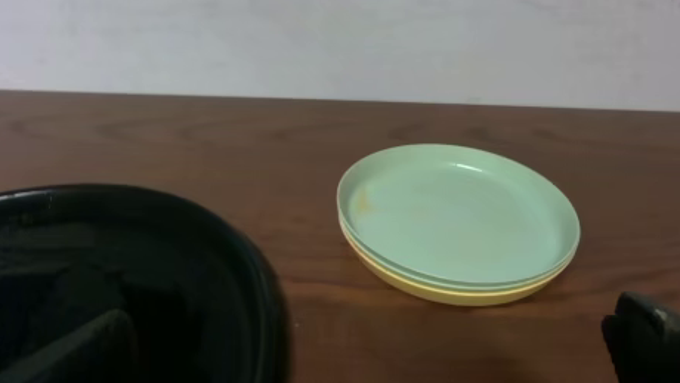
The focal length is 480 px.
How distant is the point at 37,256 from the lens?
370mm

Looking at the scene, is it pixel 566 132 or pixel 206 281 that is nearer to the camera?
pixel 206 281

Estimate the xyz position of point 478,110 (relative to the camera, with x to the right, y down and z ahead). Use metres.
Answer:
(0.174, -0.102, 0.591)

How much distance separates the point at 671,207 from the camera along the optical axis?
40.9 cm

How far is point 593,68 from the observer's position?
0.56 meters

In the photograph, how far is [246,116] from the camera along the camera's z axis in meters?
0.58

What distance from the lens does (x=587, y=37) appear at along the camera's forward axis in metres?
0.54

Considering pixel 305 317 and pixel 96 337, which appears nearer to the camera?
pixel 96 337

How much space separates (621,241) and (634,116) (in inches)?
10.70

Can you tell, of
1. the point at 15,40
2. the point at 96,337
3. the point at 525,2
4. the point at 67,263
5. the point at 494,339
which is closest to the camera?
the point at 96,337

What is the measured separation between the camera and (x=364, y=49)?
580 mm

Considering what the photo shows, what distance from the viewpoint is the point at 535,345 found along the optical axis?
296 millimetres

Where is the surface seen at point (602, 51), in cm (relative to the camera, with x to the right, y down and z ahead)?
(31.3, -16.7, 54.8)

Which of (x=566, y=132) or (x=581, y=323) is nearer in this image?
(x=581, y=323)

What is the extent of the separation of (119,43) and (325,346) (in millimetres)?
501

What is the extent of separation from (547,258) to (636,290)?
2.48 inches

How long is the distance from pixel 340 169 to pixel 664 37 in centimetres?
41.3

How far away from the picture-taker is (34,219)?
403 mm

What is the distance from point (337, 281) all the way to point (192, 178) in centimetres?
19.9

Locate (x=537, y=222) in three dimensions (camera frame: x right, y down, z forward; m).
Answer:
(0.159, 0.025, 0.381)

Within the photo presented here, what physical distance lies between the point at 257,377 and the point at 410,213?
18.4 cm

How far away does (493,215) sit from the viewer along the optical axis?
39.3 centimetres

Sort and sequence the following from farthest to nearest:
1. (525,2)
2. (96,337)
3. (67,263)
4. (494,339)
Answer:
(525,2), (67,263), (494,339), (96,337)
